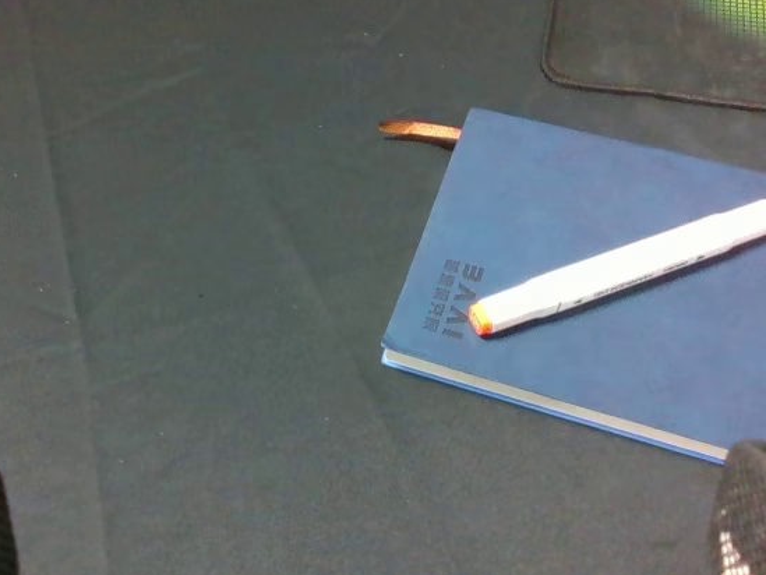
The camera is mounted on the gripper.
Tool tip moves 0.5 m along its heading. Still short of the pen seen at <562, 289> afterwards? (yes/no) no
State whether the pen seen at <562, 289> appears left or right of the gripper. right
distance left right from fingers to the notebook seen at <659, 366>? right 0.143 m
How far forward until the jaws are level with the notebook seen at <659, 366>? around 0.230 m
